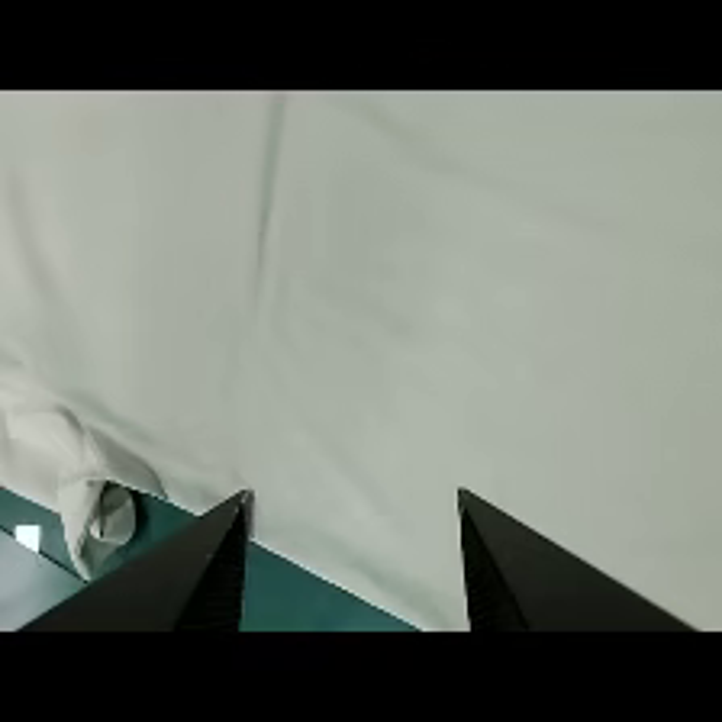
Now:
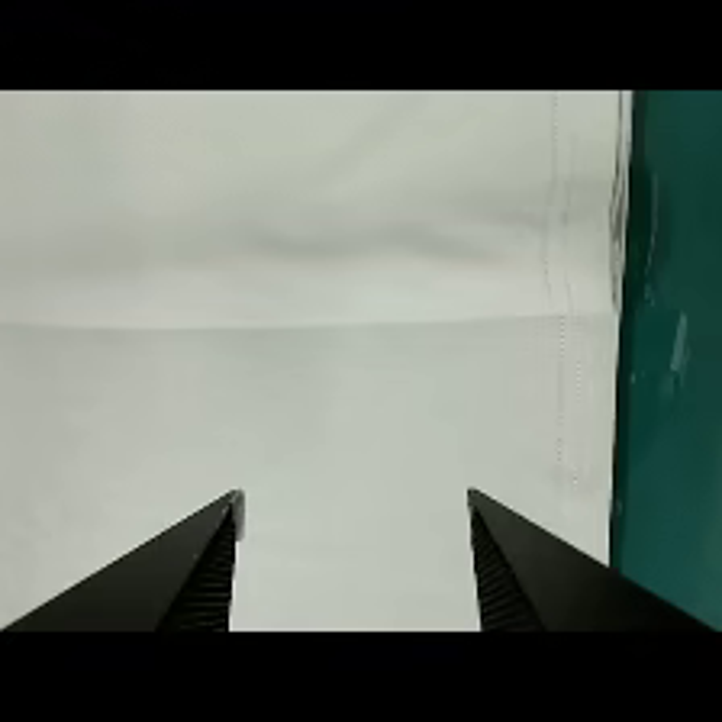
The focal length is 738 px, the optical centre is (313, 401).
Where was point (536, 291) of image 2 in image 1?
out of view
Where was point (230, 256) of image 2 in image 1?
[543, 222]
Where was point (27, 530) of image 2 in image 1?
[252, 430]
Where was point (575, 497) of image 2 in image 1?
out of view
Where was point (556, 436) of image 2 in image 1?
out of view
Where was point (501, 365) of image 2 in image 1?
out of view
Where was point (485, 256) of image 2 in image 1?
out of view
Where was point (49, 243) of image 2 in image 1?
[354, 166]
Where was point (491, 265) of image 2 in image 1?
out of view
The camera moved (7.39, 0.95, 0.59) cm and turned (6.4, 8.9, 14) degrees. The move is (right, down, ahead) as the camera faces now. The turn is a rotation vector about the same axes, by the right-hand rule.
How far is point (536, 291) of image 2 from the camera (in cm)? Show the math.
In image 1: out of view, so can't triangulate
Depth ≈ 31.4 cm
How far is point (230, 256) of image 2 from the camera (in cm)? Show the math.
In image 1: (543, 222)
Lens distortion: small
Without the rotation = (543, 222) rotated by (-6.4, -8.9, -14) degrees = (382, 277)
Disparity in x = 382 − 230 = 152 px
Pixels from centre = 382 − 313 = 69 px
Depth = (focal length × move right − pixels from centre × move ahead) / disparity = (738 × 7.39 − 69 × 0.59) / 152 = (5453.82 − 40.71) / 152 = 5413.11 / 152 = 35.6 cm
